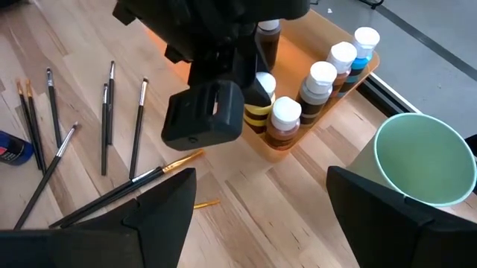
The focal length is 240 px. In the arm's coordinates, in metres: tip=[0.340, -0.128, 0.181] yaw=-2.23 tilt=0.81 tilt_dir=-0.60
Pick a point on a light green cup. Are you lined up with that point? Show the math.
Light green cup: at (421, 161)
Going straight down, the gripper lands at: (263, 221)
Error right in the image ≈ 0.158 m
Error up in the image ≈ 0.050 m
Image right, in the arm's axes = (cos(yaw), sin(yaw)) = (cos(-2.23), sin(-2.23)) = (-0.612, -0.790)
Image up, in the arm's axes = (-sin(yaw), cos(yaw)) = (0.790, -0.612)
Move = error right × image right + error up × image up = 0.158 × (-0.612, -0.790) + 0.050 × (0.790, -0.612) = (-0.057, -0.155) m
New position = tip + move = (0.340, -0.128) + (-0.057, -0.155) = (0.283, -0.283) m
Length of the move = √((-0.057)² + (-0.155)²) = 0.165 m
Lined up (within 0.02 m)? 0.165 ≥ 0.02, so no
